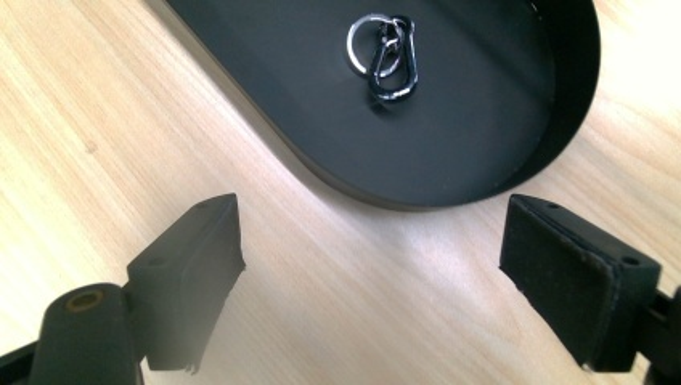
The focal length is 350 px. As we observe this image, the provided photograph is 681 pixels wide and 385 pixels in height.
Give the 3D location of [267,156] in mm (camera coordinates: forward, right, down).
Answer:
(170, -35, -17)

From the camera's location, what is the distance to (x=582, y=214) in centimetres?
17.3

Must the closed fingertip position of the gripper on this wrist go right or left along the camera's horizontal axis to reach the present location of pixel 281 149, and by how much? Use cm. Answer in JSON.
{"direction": "left", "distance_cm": 3.7}

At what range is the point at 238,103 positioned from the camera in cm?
17.4

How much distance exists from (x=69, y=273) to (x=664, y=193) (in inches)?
11.46

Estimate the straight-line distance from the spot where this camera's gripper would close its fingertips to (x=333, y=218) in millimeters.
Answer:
56

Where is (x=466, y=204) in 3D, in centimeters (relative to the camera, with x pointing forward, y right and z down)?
(16.9, 6.1, 0.6)

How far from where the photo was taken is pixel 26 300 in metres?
0.155

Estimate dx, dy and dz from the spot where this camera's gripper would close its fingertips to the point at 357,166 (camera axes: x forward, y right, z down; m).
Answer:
(0.058, 0.000, -0.019)

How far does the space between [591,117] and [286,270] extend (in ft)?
0.574

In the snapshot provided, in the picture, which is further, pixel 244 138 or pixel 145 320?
pixel 244 138

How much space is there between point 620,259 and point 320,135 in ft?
0.427

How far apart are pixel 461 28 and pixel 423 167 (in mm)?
79

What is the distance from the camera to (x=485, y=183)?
17.1 centimetres

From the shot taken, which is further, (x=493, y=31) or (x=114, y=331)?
(x=493, y=31)

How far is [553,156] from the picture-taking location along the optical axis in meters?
0.148

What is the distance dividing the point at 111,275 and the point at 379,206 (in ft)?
0.416

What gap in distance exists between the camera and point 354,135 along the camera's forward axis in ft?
0.565

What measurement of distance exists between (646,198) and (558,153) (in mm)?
73

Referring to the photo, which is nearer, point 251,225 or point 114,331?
point 114,331

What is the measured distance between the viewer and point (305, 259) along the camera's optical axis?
0.535 feet

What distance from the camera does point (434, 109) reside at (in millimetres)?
176

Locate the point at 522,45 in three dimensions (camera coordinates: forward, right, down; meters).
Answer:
(0.182, 0.096, -0.077)

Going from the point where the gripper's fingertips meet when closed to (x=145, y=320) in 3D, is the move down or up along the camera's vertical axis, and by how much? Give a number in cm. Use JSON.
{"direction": "down", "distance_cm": 1.8}

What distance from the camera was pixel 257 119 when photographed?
0.173 meters
